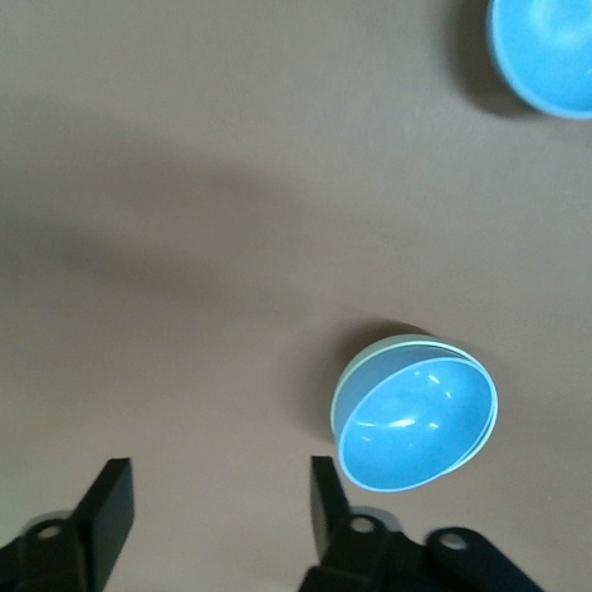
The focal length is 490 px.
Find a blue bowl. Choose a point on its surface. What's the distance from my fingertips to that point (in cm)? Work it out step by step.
Where the fingertips would meet: at (222, 479), depth ≈ 16.4 cm
Blue bowl: at (415, 404), depth ≈ 42.2 cm
Forward = object depth − fingertip depth = 42.2 − 16.4 = 25.8 cm
Right of the fingertips ≈ 15.2 cm
Down from the fingertips ≈ 3.2 cm
Distance = √(forward² + right² + down²) = √(25.8² + 15.2² + 3.2²) = 30.1 cm
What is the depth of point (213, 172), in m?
0.386
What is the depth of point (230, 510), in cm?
50.4
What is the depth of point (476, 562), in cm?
9.7
